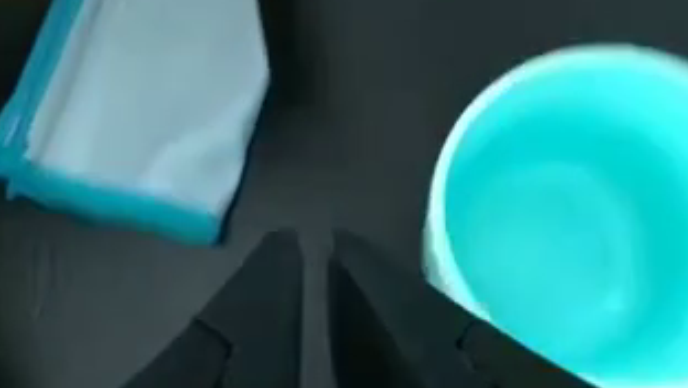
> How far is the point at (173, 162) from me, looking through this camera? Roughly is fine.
roughly 11 inches
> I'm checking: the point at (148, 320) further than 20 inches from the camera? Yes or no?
no
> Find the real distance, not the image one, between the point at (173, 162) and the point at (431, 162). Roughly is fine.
roughly 4 inches
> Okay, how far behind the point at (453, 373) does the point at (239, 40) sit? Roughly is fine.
roughly 8 inches
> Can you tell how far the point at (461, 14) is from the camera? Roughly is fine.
roughly 11 inches
